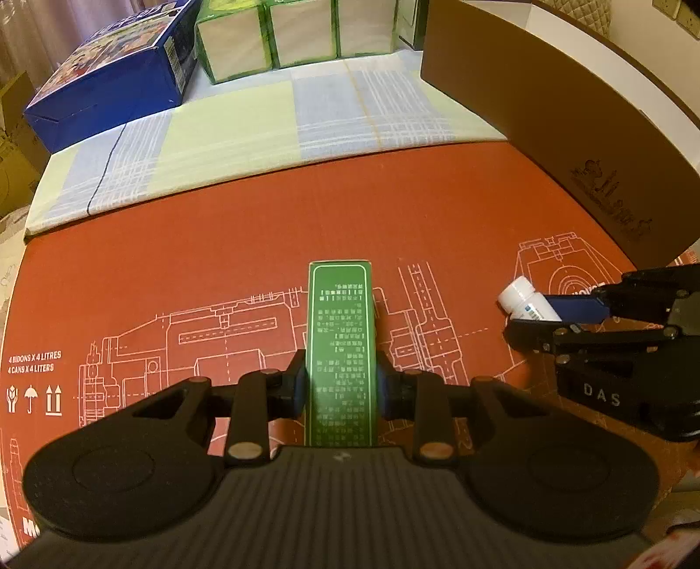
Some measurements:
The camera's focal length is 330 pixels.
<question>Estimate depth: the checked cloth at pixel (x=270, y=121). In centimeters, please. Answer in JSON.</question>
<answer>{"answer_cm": 29.0}</answer>
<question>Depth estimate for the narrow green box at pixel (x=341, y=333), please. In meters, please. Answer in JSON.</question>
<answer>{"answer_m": 0.137}</answer>
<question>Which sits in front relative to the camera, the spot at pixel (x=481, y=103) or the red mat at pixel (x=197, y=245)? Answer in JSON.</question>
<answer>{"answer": "red mat at pixel (x=197, y=245)"}</answer>
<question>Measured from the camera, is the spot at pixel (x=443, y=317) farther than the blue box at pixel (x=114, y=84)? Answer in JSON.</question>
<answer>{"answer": false}</answer>
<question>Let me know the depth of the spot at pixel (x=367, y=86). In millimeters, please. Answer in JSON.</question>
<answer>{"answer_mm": 318}</answer>
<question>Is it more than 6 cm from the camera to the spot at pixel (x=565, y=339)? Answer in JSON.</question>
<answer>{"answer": true}</answer>
